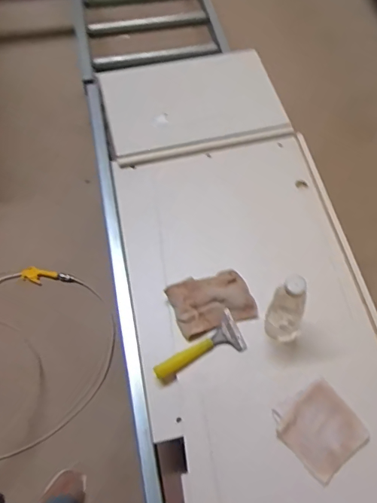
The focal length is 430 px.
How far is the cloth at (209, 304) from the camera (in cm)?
102.1
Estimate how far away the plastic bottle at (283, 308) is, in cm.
91.6
